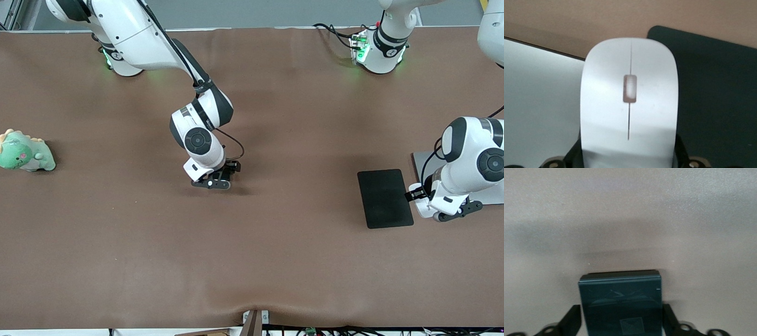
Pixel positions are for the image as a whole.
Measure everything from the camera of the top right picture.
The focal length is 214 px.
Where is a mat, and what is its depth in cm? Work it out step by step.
Pixel: (729, 96)
Endpoints: (697, 156), (725, 42)
Size in pixels = √((725 − 697)² + (156 − 42)²) = 117 px
Physical size ≈ 13.5 cm
Distance from the camera = focal length × physical size / size in pixels = 214 × 13.5 / 117 = 24.7 cm
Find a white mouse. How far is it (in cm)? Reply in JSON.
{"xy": [629, 113], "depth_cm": 12.8}
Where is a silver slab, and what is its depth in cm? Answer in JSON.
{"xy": [515, 102], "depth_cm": 25.0}
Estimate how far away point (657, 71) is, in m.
0.127
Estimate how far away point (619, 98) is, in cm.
12.7
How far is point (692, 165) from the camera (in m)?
0.115
